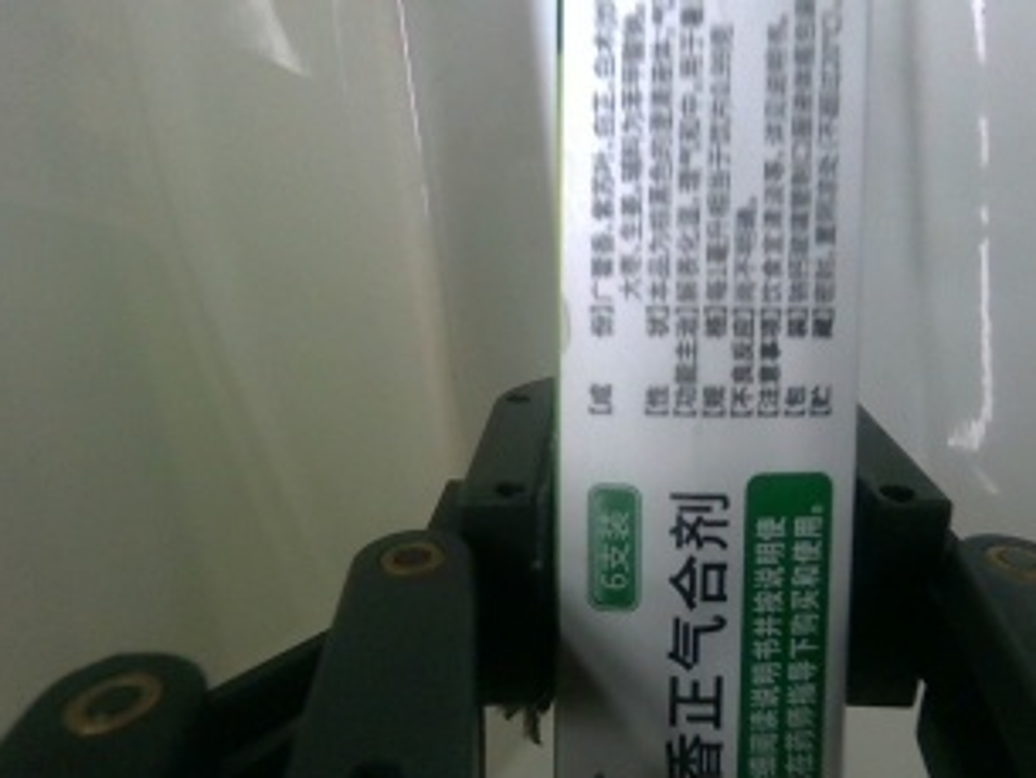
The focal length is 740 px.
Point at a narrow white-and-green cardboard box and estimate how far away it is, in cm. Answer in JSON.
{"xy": [711, 83], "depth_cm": 6.8}
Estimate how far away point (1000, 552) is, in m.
0.07
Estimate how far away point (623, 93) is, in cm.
6.9
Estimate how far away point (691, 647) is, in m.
0.07
